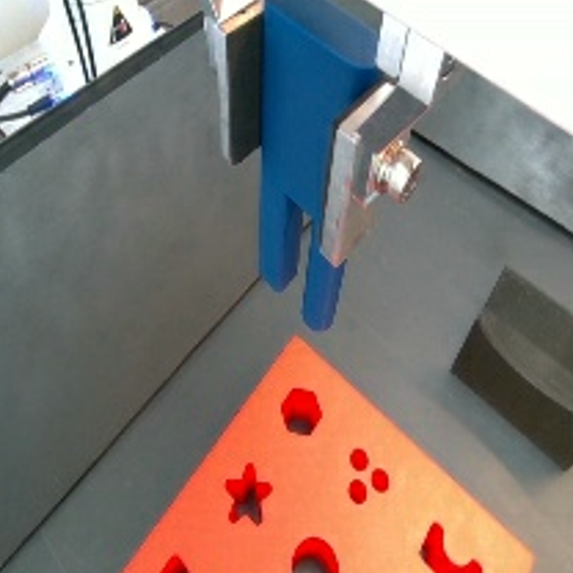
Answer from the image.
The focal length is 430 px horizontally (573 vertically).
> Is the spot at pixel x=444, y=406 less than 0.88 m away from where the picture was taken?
yes
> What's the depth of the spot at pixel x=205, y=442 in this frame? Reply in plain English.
I'd estimate 0.417 m.
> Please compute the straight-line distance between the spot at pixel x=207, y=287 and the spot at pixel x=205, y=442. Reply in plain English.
About 0.122 m.
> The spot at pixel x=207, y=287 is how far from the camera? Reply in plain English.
About 0.464 m from the camera.
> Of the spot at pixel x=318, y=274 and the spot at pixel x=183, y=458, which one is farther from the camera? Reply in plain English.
Looks like the spot at pixel x=183, y=458.
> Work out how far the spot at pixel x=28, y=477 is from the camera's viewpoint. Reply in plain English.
Maybe 0.367 m.
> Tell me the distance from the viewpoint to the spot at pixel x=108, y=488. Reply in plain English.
Somewhere near 0.394 m.
